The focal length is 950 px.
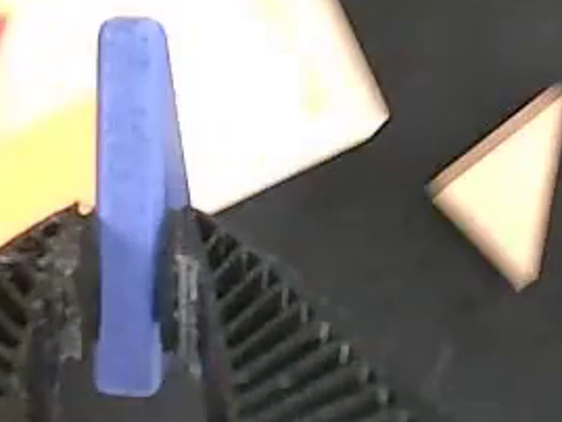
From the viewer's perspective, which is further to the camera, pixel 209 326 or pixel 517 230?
pixel 517 230

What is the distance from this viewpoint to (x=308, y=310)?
11.2cm

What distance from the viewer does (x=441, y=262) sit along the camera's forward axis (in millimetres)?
250

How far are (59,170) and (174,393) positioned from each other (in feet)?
0.230

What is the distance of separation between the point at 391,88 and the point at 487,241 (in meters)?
0.049

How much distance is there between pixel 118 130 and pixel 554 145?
0.459 ft

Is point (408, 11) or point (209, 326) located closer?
point (209, 326)

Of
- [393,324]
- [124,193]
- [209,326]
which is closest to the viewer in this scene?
[209,326]

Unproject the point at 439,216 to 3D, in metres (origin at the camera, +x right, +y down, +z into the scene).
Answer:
(0.039, 0.001, 0.244)

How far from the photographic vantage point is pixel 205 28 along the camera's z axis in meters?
0.210

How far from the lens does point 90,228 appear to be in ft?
0.421

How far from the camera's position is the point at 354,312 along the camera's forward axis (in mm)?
252

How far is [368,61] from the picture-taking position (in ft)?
0.729

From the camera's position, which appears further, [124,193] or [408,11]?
[408,11]

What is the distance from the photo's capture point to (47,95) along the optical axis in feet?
0.689

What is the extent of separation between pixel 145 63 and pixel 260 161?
3.63 inches

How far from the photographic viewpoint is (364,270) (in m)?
0.247

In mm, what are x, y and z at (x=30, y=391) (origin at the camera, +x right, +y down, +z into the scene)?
(-26, 19, 99)

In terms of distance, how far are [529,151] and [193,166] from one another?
3.13 inches

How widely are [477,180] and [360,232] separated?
3.1 centimetres

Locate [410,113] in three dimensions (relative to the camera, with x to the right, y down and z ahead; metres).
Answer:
(0.031, -0.023, 0.230)

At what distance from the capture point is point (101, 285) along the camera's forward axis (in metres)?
0.130

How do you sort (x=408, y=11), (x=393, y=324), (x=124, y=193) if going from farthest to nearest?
(x=393, y=324), (x=408, y=11), (x=124, y=193)
